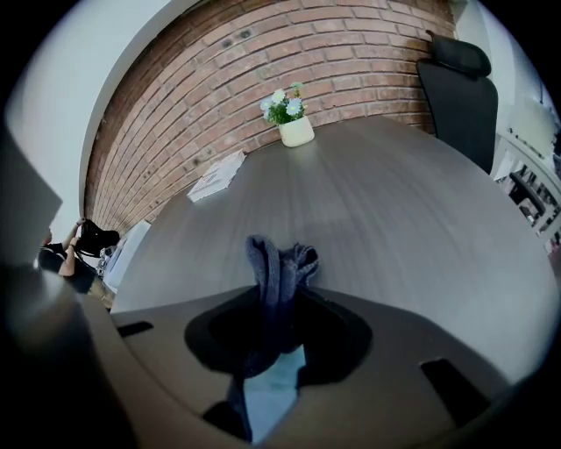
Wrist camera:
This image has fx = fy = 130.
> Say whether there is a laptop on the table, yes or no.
No, there isn't one.
> Let me know how far beyond the point at (371, 132) the point at (316, 120) sits along the viewing direction.
Approximately 14.2 centimetres
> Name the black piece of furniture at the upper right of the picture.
An office chair
> What's the camera's distance to the point at (207, 150)?
Approximately 52.3 centimetres
> Has the dark blue cloth @ (278, 264) got more than 20 centimetres of space between it and the camera?
No
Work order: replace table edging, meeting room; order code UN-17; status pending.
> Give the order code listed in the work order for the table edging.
The order code is UN-17.
> How far away from the viewer does the point at (362, 119) sit?
Approximately 38.4 centimetres
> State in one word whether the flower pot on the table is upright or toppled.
Upright
